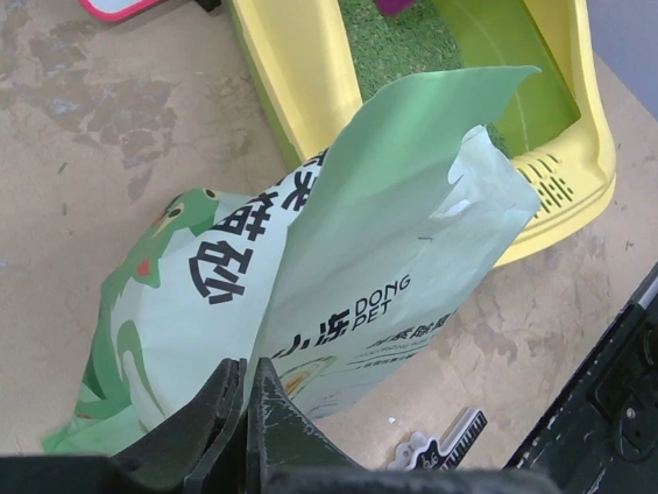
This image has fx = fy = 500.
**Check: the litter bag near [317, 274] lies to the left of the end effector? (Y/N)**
N

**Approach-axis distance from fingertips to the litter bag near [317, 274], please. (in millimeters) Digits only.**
18

